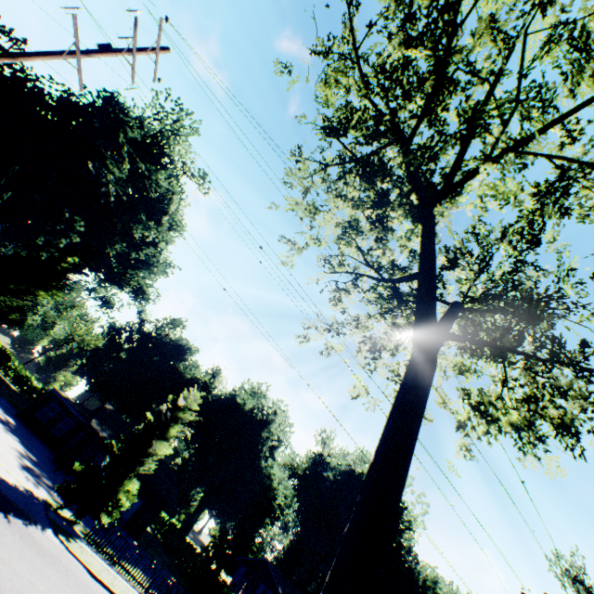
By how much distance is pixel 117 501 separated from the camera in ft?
53.6

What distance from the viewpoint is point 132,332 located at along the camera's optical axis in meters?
55.0

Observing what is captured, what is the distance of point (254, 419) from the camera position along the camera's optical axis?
4009cm

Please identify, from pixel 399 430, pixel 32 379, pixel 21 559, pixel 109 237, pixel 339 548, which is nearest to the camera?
pixel 339 548

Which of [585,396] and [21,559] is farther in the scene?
[21,559]

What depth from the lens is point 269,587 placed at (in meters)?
35.8

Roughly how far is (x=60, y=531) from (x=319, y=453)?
193 feet

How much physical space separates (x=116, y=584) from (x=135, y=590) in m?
2.22

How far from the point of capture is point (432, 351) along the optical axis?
5969 millimetres

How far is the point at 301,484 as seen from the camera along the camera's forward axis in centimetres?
6228

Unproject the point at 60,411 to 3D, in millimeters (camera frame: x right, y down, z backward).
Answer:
(-23362, 11337, -29375)

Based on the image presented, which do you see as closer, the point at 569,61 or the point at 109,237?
the point at 569,61

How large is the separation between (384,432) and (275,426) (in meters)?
40.2

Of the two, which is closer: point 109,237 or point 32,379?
point 109,237

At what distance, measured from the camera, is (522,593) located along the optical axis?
15727 millimetres

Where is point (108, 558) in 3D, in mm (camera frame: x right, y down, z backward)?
(-10125, 14006, -15922)

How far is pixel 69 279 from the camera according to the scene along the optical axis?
3928 centimetres

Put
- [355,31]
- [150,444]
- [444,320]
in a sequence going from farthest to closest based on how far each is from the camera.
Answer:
[150,444] → [355,31] → [444,320]

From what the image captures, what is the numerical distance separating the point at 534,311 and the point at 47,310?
3175 inches

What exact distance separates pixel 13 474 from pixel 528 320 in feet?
74.3

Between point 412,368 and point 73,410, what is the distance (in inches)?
1418

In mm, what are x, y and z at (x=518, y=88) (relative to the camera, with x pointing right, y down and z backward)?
(5220, -4914, -7004)

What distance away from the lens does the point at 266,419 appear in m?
42.7
